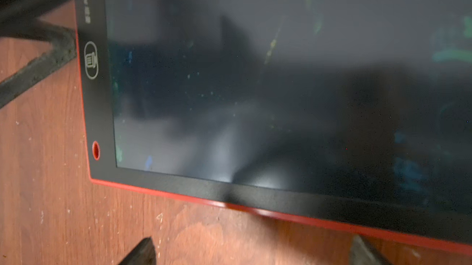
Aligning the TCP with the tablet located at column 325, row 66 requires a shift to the right.
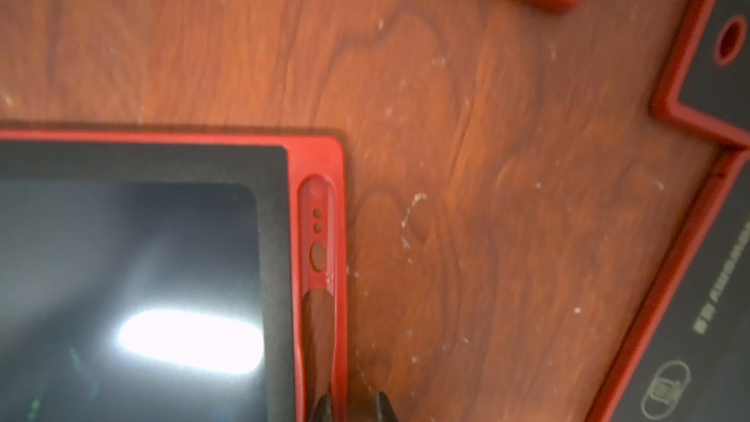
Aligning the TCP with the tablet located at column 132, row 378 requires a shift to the left.
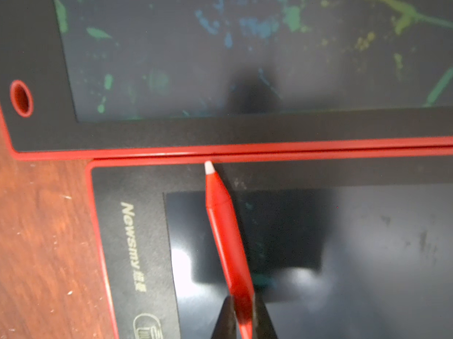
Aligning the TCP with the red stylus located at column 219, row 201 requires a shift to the left.
